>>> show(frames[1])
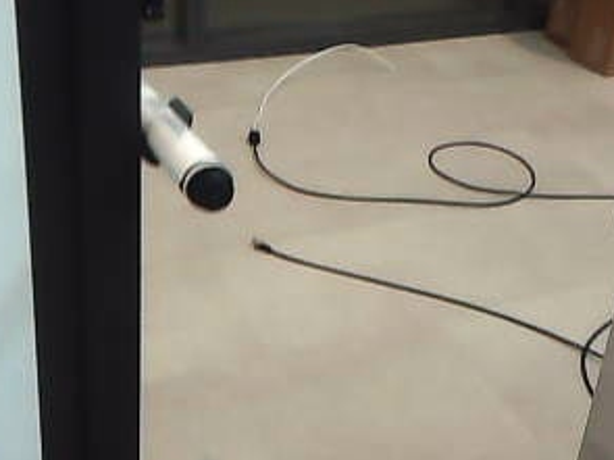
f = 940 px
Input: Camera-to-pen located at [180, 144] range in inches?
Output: 11.7 in
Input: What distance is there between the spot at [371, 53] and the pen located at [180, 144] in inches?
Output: 97.7 in
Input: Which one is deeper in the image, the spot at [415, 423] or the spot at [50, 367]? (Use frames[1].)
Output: the spot at [415, 423]
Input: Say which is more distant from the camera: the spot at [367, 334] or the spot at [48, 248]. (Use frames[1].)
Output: the spot at [367, 334]
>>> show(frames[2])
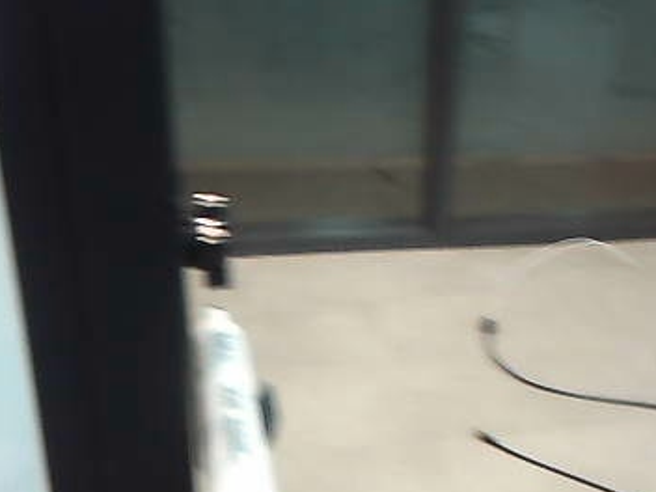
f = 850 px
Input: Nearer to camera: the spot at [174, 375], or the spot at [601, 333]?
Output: the spot at [174, 375]
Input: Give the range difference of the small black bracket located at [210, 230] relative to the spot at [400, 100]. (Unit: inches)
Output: -80.8 in
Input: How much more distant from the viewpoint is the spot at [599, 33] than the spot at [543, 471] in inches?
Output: 28.5 in
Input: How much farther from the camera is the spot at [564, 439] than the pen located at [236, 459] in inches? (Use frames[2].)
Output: 55.8 in
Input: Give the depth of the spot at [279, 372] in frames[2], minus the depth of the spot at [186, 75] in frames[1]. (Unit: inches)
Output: -25.7 in
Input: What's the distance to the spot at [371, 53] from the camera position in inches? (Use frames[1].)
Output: 107.1 in
